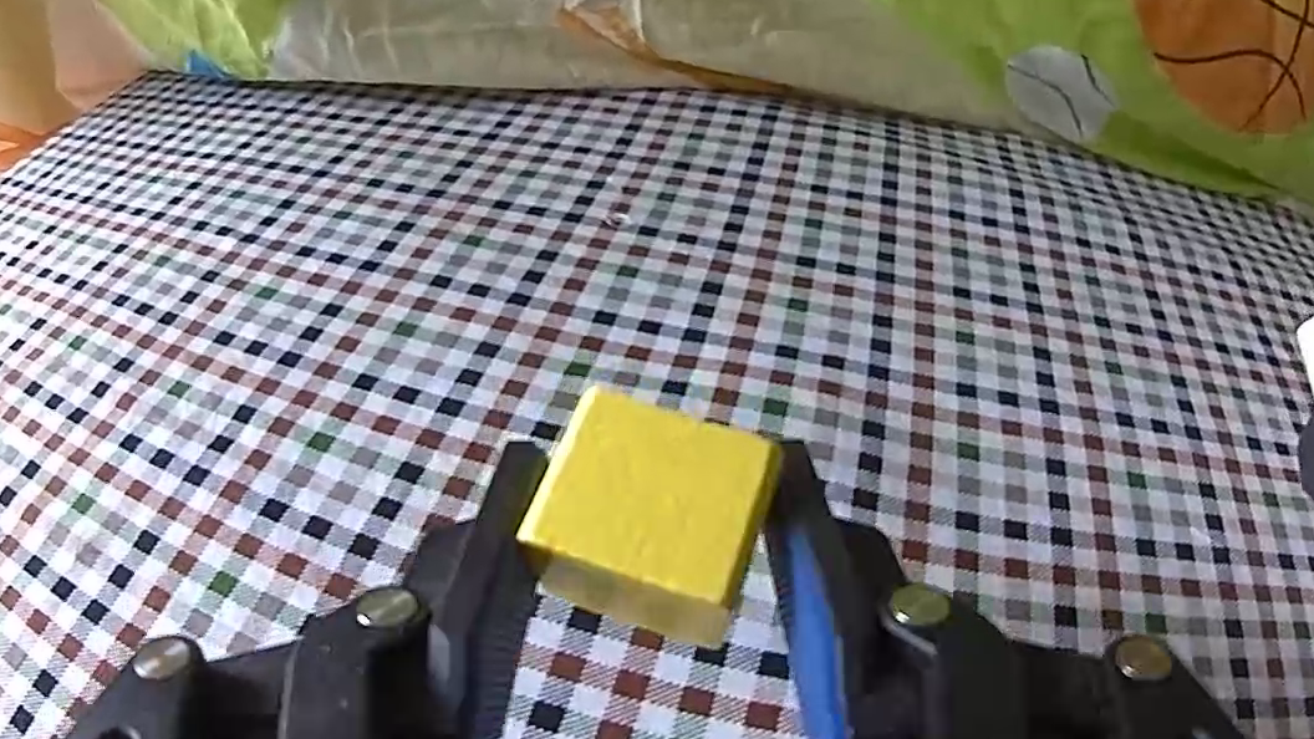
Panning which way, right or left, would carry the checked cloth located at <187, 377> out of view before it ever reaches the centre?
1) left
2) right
2
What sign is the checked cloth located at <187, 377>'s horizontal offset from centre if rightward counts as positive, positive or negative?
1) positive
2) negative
2
